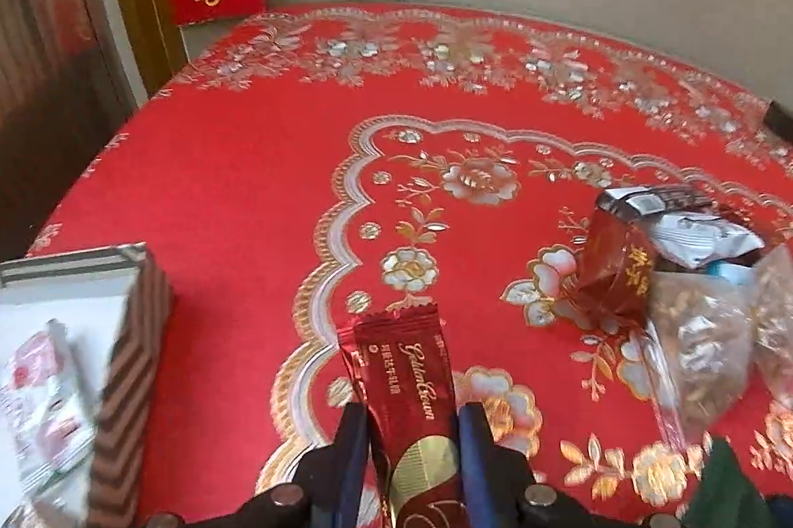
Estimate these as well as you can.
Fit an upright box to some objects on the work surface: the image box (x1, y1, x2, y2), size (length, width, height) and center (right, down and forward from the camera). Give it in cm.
- clear plastic snack bag: [645, 272, 754, 448], [7.9, 4.8, 4.1], [14.2, 3.7, 15.4] cm

